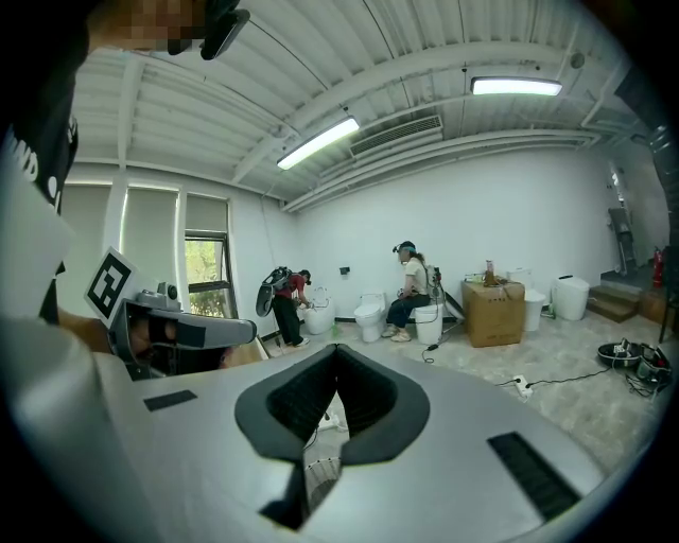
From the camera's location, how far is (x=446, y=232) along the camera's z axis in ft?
7.008

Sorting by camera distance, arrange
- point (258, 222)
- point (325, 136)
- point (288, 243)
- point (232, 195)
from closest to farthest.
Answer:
point (325, 136)
point (232, 195)
point (258, 222)
point (288, 243)

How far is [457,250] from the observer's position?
2.064 meters

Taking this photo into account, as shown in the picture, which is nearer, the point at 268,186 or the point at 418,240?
the point at 418,240

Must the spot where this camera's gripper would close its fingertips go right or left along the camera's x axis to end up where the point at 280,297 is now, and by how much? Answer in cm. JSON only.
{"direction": "left", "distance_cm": 84.7}

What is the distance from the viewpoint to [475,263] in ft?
6.342

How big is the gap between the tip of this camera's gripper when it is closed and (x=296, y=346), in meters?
2.532

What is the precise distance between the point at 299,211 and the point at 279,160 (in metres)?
1.748

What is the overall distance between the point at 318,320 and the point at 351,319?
2.225ft

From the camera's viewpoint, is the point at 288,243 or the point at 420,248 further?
the point at 288,243

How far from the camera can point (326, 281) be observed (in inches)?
130.06

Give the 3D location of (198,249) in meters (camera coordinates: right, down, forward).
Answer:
(-2.215, -0.306, 2.055)

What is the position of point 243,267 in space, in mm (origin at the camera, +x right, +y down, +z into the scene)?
(-1631, -23, 2501)

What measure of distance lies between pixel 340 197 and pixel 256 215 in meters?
1.667

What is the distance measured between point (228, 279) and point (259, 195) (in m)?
1.726

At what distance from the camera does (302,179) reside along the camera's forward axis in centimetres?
284.5

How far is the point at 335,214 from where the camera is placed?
10.202 feet

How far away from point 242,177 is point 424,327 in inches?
132.09

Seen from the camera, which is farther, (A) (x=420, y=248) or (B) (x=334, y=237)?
(B) (x=334, y=237)

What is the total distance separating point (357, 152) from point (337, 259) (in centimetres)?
188.7

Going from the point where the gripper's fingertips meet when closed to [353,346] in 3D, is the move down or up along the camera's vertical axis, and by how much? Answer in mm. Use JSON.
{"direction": "down", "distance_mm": 1015}

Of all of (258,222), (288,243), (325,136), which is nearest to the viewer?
(325,136)

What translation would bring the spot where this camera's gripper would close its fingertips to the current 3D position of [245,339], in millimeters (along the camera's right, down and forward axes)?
(-88, 18, 35)

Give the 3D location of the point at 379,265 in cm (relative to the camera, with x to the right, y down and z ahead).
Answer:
(68.4, -5.9, 271.5)

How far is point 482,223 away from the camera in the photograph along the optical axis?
1.844 m

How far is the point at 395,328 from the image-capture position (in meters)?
2.384

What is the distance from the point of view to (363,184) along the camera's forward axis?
2686mm
